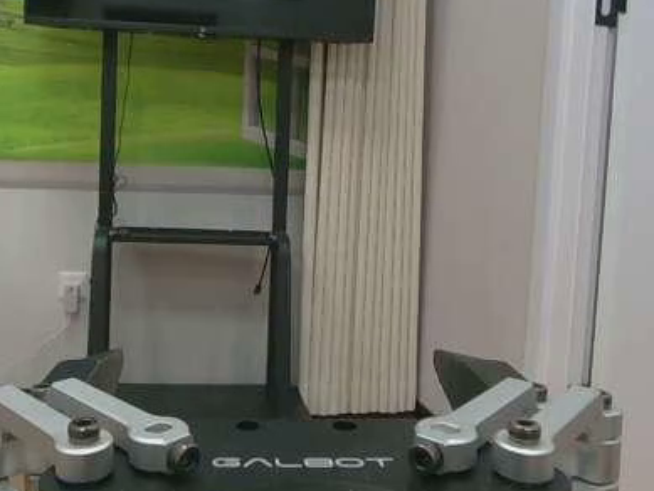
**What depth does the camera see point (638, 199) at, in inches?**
61.6 in

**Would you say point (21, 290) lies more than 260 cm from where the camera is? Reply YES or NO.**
NO

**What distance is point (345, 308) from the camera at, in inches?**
82.4 in

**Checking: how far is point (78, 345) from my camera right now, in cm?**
203.8 cm

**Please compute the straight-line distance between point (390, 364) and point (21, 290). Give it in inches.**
47.0 in

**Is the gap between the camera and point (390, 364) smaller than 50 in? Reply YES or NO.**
NO

